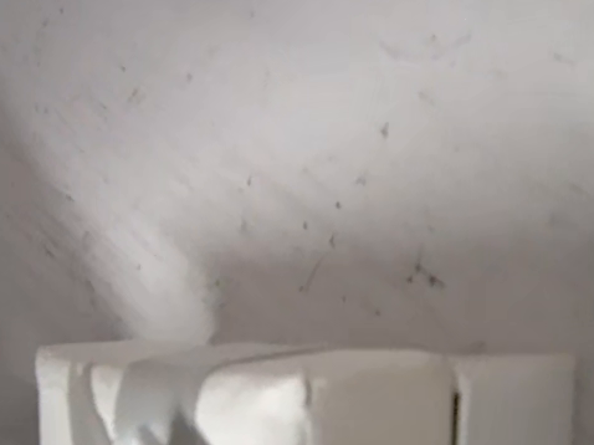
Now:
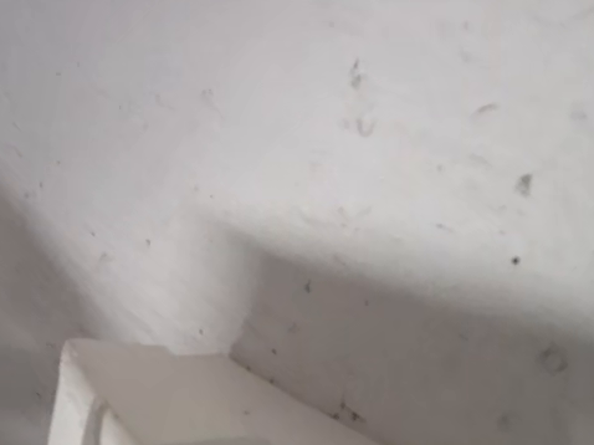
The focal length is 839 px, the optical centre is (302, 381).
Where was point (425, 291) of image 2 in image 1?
[532, 134]
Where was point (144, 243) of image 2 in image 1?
[185, 78]
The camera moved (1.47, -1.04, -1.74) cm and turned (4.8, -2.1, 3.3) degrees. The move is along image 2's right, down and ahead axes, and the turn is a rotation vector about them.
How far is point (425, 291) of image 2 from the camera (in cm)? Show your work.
In image 1: (532, 134)
Lens distortion: small, but non-square pixels can throw off triangulation
Depth ≈ 13.4 cm
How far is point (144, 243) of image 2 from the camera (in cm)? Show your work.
In image 1: (185, 78)
Lens distortion: small, but non-square pixels can throw off triangulation
Depth ≈ 17.7 cm
